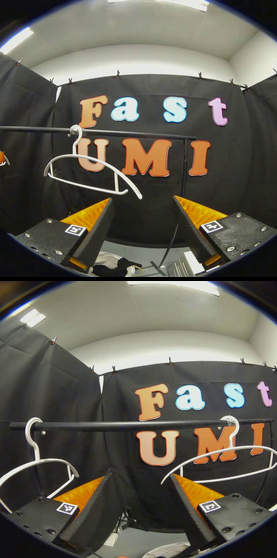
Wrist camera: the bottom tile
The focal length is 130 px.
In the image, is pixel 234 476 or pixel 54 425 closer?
pixel 54 425

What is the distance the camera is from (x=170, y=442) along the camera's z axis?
853 mm

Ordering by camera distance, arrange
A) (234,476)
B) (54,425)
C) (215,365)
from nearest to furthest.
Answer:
1. (54,425)
2. (234,476)
3. (215,365)

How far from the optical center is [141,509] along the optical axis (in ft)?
2.983

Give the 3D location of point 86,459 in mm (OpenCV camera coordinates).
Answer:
(-383, 330, 798)

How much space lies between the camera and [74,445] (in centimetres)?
72.9

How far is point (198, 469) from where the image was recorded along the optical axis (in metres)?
0.747

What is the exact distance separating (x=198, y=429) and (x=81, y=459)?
2.817 ft

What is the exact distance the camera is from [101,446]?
1011 mm

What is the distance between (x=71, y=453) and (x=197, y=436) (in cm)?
86.5

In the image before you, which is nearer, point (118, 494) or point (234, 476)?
point (234, 476)

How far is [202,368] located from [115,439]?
1.112 metres

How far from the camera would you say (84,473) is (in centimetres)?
73.8

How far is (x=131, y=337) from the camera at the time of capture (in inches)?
69.03

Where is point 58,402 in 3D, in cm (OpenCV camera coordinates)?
(-51.4, -13.0, 66.7)

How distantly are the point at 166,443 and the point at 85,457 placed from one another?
607 millimetres

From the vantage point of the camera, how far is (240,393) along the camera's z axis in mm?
751

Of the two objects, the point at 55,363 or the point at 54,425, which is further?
the point at 55,363

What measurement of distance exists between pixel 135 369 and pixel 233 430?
43.28 inches

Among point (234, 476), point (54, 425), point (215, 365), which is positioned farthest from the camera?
point (215, 365)

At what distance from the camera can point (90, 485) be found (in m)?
0.119

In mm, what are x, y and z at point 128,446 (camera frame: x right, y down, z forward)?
(-86, 258, 1018)

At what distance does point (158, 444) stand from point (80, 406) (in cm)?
68.7
